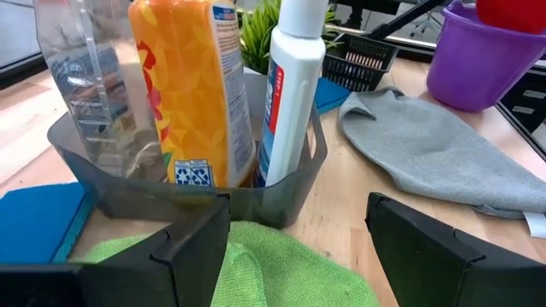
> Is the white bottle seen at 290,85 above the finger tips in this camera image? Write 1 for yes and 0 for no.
1
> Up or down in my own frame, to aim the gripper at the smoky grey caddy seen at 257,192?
down
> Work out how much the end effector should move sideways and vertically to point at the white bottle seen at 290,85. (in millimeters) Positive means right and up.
[-2, 39]
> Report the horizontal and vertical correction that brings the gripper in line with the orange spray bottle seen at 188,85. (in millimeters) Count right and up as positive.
[-67, 38]
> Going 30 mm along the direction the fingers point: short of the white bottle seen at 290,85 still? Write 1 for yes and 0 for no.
1
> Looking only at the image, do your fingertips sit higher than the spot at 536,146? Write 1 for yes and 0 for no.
0
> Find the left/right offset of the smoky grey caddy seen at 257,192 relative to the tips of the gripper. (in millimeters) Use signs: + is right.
-24
